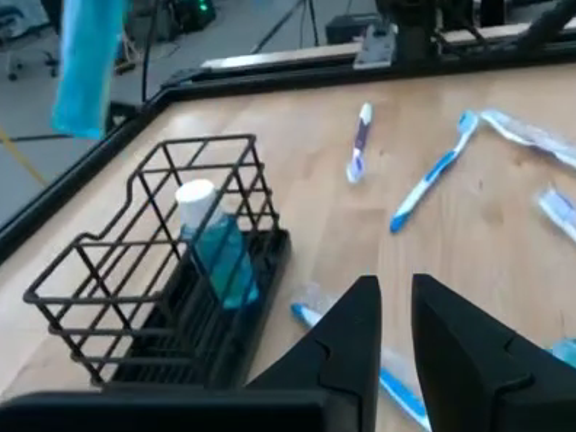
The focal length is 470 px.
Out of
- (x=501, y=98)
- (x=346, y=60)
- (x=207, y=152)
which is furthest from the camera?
(x=346, y=60)

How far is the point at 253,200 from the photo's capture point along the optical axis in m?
0.45

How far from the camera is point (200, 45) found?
150.34 inches

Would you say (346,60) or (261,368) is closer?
(261,368)

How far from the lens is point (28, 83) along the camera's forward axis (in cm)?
447.1

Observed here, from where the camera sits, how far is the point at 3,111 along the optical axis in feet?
12.94

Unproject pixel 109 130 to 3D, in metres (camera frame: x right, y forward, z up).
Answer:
(-0.235, 0.660, 0.115)

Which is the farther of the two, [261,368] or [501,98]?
[501,98]

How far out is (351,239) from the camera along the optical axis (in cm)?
37.0

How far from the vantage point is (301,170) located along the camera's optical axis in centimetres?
47.7

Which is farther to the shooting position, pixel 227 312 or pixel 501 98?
pixel 501 98

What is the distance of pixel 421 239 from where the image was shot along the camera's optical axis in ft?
1.15

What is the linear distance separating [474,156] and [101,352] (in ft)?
1.13

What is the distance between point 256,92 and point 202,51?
3192 mm

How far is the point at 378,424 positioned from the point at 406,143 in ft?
0.99

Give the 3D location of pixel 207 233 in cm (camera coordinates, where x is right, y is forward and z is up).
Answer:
(-4.5, 27.7, -1.0)

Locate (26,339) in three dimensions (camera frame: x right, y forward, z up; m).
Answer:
(-0.189, 0.370, -0.090)

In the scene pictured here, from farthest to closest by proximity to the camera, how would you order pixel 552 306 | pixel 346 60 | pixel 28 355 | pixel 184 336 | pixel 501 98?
1. pixel 346 60
2. pixel 501 98
3. pixel 28 355
4. pixel 552 306
5. pixel 184 336

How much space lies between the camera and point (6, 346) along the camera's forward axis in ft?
1.21

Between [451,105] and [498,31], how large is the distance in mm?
242

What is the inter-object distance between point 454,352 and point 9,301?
16.91 inches

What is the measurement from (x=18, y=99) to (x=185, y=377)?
4.51 m

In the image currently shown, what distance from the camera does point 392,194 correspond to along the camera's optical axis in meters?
0.41
